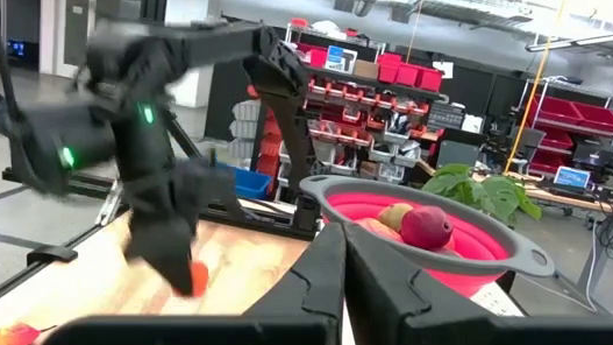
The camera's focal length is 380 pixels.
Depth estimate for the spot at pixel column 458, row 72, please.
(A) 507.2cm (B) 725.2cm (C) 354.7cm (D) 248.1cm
A
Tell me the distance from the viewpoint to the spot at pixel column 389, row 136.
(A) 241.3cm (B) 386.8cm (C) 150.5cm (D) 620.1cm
A
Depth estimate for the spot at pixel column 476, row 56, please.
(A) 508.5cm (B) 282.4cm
A
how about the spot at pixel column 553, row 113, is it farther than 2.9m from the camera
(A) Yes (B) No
A
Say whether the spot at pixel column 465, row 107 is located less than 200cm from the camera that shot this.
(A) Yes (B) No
B
